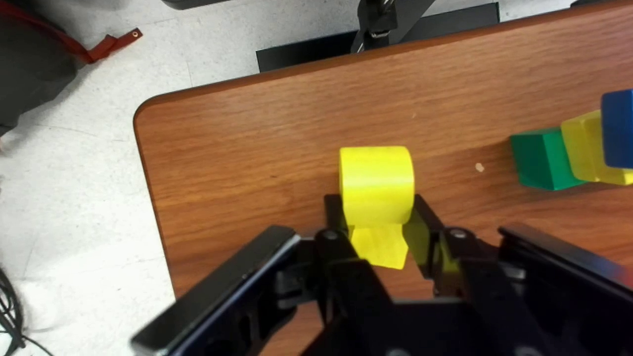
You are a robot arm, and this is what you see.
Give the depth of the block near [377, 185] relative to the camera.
6.1 inches

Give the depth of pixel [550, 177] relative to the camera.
7.0 inches

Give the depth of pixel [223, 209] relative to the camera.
8.6 inches

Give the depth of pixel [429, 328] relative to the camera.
3.4 inches

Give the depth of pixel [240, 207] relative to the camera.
8.6 inches

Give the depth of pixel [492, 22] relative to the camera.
32.4 inches

